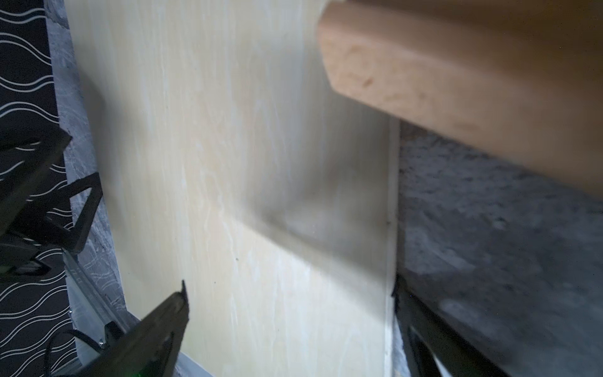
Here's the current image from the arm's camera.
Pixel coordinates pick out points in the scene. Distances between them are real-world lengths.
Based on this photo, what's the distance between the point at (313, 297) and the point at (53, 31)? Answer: 38.4 cm
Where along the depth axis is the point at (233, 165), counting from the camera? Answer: 12.7 cm
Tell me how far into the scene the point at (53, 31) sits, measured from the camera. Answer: 24.2 cm
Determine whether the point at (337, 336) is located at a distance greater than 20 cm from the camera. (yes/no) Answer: No
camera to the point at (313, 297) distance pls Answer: 11.6 cm
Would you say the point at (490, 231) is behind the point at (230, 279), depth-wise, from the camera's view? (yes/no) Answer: No
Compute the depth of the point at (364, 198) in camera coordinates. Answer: 9.4 cm
